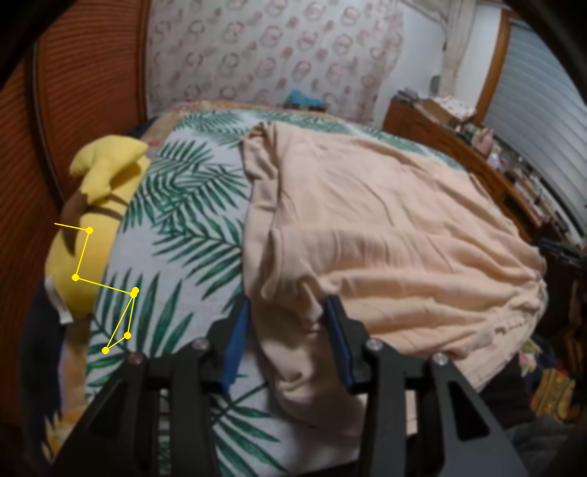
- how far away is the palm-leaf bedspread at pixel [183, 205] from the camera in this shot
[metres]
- 0.170 m
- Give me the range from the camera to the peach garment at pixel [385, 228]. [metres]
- 0.158 m
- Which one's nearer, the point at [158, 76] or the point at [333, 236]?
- the point at [333, 236]
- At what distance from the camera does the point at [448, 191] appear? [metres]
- 0.267 m
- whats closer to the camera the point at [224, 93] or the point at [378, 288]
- the point at [378, 288]
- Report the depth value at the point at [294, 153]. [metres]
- 0.209 m
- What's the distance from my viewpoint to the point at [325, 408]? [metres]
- 0.092 m
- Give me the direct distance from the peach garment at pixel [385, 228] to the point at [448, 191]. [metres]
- 0.208 m
